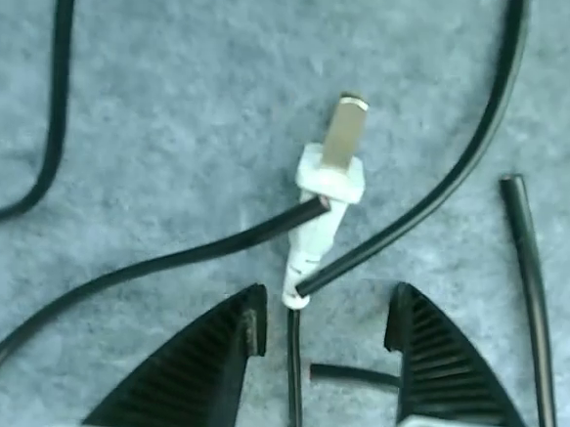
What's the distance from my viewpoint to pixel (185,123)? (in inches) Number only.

4.3

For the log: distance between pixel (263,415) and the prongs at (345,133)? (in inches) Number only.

3.7

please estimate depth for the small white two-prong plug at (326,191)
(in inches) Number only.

4.2

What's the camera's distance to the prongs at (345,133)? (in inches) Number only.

4.2

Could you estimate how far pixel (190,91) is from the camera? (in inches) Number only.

4.2

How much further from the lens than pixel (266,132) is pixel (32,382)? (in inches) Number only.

1.2

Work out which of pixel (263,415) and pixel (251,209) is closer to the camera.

pixel (251,209)

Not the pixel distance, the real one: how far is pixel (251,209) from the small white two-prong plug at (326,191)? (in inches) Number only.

0.9

